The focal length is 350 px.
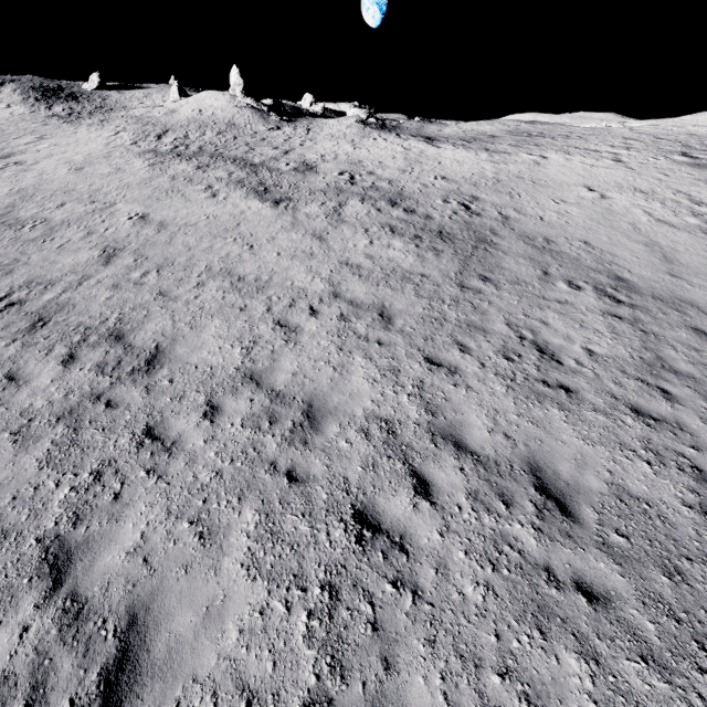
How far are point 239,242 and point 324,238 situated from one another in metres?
3.33

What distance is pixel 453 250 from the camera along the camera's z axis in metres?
13.4

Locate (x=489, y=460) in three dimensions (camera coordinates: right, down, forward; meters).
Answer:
(2.28, 1.78, 5.91)

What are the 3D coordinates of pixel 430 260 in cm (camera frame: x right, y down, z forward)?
(274, -333, 1261)

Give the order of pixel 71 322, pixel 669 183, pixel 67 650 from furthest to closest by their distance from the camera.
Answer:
pixel 669 183
pixel 71 322
pixel 67 650

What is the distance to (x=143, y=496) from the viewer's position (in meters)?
5.30

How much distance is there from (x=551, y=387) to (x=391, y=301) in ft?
15.9

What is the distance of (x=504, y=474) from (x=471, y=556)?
1.55 m

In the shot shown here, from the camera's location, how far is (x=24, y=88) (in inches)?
1946

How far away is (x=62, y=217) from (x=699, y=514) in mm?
23236

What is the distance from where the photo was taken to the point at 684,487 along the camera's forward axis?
5.52 meters

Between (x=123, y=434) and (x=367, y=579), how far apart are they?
4.87m

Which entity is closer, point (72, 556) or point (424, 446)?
point (72, 556)

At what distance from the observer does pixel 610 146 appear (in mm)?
27250

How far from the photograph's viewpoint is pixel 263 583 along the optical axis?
4.32 metres

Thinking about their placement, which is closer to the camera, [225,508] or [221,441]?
[225,508]

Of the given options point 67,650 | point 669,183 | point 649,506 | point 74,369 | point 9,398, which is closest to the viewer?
point 67,650

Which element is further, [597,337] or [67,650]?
[597,337]

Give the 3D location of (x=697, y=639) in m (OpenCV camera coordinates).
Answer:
(3.80, 3.15, 3.90)

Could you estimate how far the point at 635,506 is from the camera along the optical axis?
207 inches

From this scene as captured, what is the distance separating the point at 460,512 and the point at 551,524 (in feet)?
4.14

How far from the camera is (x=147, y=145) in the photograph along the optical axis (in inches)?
1172

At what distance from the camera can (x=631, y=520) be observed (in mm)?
5059
